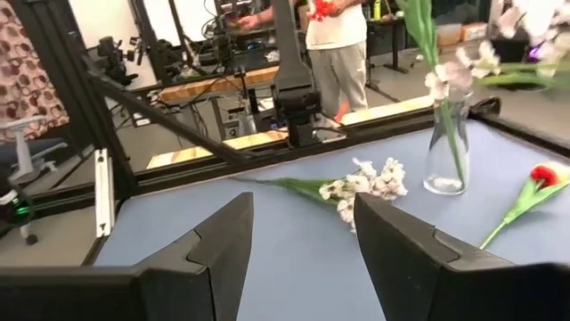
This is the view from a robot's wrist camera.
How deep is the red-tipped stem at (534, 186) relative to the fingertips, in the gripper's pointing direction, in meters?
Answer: approx. 0.244 meters
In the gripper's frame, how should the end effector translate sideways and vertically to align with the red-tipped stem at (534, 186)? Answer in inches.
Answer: 12.6 inches right / 4.4 inches down
